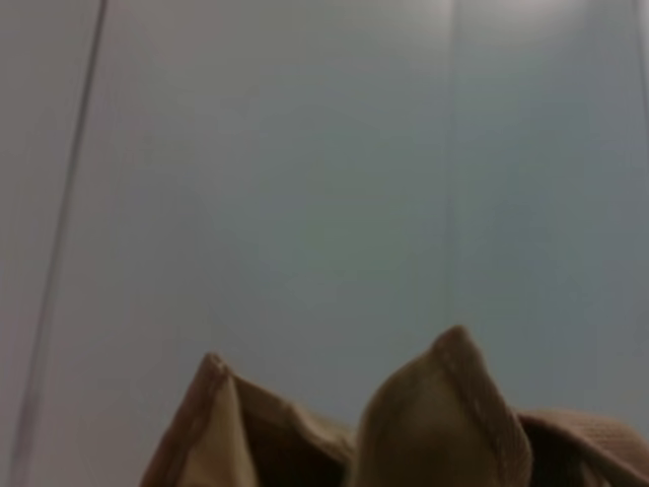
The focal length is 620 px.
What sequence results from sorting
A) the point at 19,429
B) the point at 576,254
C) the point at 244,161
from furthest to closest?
the point at 576,254 > the point at 244,161 > the point at 19,429

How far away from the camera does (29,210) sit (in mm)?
452

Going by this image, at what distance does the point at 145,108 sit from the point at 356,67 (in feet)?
0.698

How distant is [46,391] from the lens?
0.447 metres

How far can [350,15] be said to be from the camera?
600 mm

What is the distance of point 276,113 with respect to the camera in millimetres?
560

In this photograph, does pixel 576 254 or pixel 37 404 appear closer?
pixel 37 404

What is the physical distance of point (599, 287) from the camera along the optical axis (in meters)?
0.742

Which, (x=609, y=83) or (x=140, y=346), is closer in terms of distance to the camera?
(x=140, y=346)

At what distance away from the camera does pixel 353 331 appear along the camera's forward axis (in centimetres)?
58.6

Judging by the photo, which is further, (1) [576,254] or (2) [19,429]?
(1) [576,254]

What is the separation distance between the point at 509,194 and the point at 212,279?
1.160 ft

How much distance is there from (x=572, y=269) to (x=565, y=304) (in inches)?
1.68

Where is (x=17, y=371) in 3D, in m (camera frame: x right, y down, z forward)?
(-0.211, 0.089, 0.439)

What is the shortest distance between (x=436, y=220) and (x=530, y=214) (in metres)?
0.130

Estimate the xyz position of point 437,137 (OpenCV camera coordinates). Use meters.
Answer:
(0.126, -0.114, 0.649)

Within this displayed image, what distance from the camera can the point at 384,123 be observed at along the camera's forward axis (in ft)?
2.015

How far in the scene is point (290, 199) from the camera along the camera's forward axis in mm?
558

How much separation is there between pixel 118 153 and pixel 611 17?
61.8cm

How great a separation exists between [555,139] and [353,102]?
268 mm

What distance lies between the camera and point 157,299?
0.493 m

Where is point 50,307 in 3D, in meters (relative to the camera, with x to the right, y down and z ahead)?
(-0.195, 0.045, 0.454)

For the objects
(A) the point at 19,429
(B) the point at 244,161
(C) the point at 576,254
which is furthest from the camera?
(C) the point at 576,254
